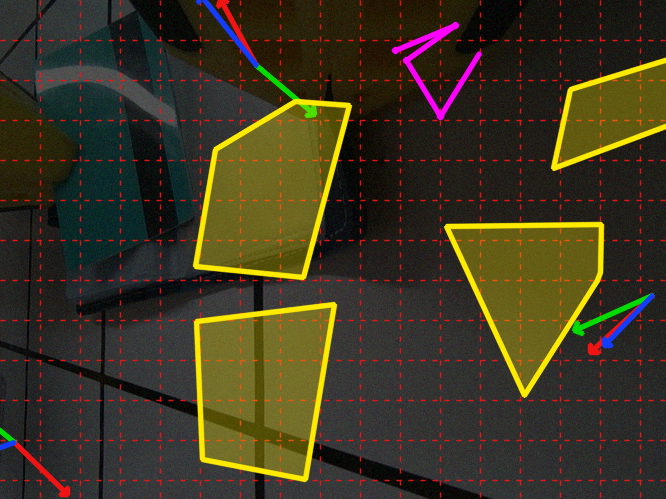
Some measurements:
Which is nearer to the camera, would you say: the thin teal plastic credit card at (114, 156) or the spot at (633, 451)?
the spot at (633, 451)
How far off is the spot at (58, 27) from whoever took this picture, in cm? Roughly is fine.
22 centimetres
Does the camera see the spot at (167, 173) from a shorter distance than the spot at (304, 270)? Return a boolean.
false
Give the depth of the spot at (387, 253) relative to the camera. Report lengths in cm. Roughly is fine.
9 centimetres
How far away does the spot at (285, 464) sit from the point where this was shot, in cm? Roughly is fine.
11 centimetres
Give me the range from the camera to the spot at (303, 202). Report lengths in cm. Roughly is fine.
10 centimetres
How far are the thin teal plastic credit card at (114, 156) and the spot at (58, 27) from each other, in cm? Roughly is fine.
15 centimetres
